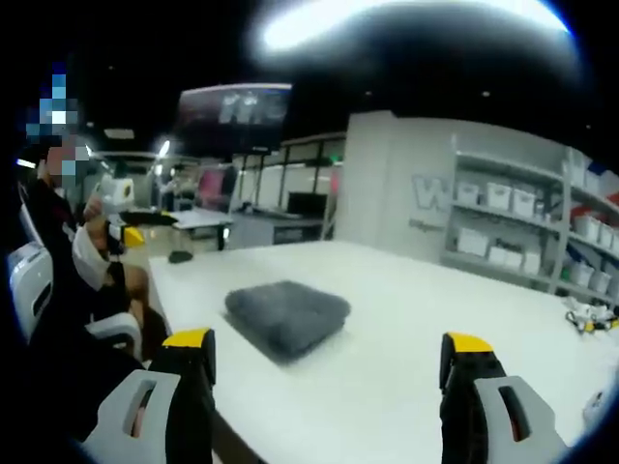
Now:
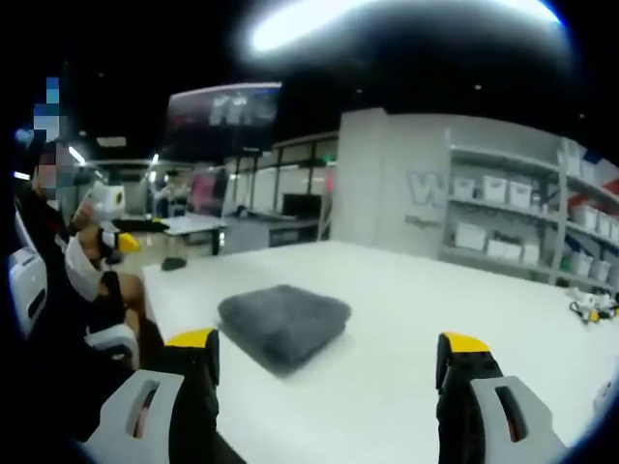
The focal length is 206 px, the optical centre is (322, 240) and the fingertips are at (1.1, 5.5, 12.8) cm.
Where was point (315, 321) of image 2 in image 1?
[316, 316]
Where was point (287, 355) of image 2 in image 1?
[288, 346]
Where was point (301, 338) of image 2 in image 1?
[301, 331]
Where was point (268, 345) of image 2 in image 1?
[271, 336]
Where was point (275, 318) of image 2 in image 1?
[278, 312]
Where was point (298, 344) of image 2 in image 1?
[298, 337]
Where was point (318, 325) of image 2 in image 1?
[319, 320]
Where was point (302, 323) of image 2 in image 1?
[303, 317]
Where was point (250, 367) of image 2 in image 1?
[253, 356]
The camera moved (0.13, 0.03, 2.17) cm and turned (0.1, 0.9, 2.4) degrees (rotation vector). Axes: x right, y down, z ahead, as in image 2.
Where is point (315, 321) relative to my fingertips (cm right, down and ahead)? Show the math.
Same point in image 1: (316, 316)
Lens distortion: small
Without the rotation = (316, 316) rotated by (-0.1, -0.9, -2.4) degrees = (316, 317)
Shift in y = 317 - 321 = -4 px, too small to triangulate
Depth ≈ 32.2 cm
Right of the camera ≈ -1.0 cm
Down from the camera ≈ 13.3 cm
Offset = (right, down, depth) - fingertips = (-1.0, 13.3, 32.2) - (1.1, 5.5, 12.8) = (-2.1, 7.8, 19.4) cm
If I closed now, would that point be between the fingertips? no
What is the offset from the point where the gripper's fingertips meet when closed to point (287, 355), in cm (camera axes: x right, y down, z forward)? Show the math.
Same point in image 1: (288, 346)
Lens distortion: too large to triangulate
Depth ≈ 24.5 cm
Right of the camera ≈ -4.7 cm
Down from the camera ≈ 15.6 cm
Offset = (right, down, depth) - fingertips = (-4.7, 15.6, 24.5) - (1.1, 5.5, 12.8) = (-5.8, 10.1, 11.7) cm
If I closed now, would that point be between the fingertips? no
